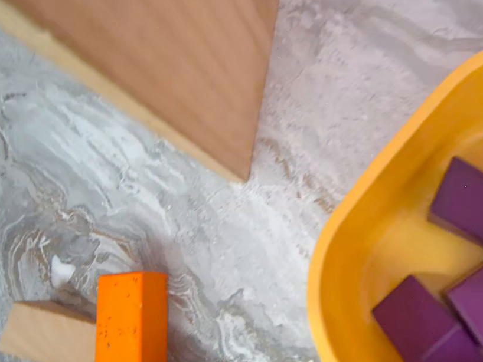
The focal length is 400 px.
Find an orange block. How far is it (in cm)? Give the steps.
Position in the image: (130, 293)
Endpoints: (97, 331), (166, 332)
Size in the image = √((166 - 97)² + (332 - 331)²) = 69 px
Physical size ≈ 3.8 cm
Distance = focal length · physical size / size in the image = 400 · 3.8 / 69 = 22.0 cm
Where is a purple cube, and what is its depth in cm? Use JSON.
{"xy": [476, 207], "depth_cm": 19.1}
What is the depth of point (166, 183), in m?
0.27
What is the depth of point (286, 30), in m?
0.27
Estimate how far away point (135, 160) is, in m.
0.28
